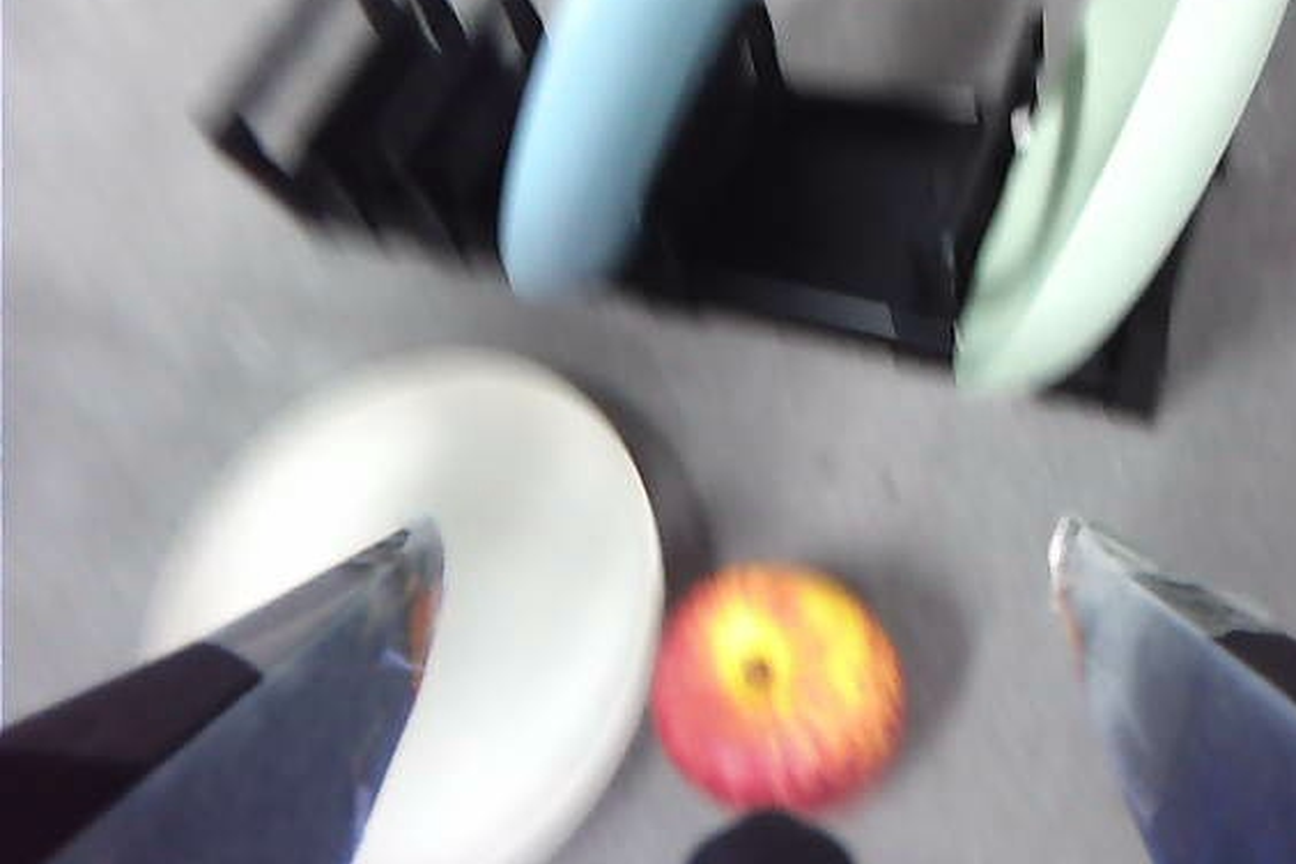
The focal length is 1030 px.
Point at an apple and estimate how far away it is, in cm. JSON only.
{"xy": [773, 688], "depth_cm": 28.4}
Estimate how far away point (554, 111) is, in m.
0.275
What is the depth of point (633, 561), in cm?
35.7
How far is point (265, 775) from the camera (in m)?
0.091
